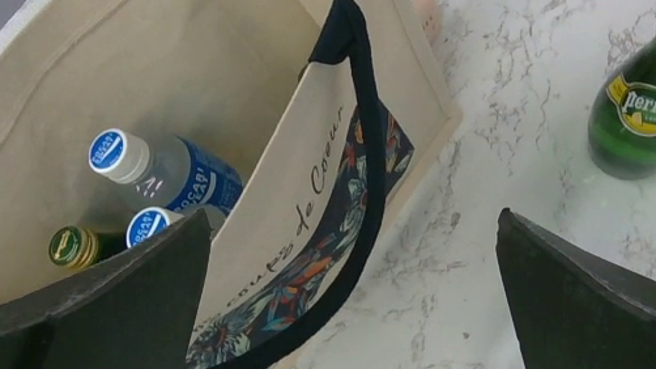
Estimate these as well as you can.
(1) To get the Perrier bottle located at (646, 111) more centred, should the arm rotate the camera a bit right?
Solution: yes
(2) Because of the bag located at (187, 29), which side of the frame is the risky lane, left or right?
Solution: left
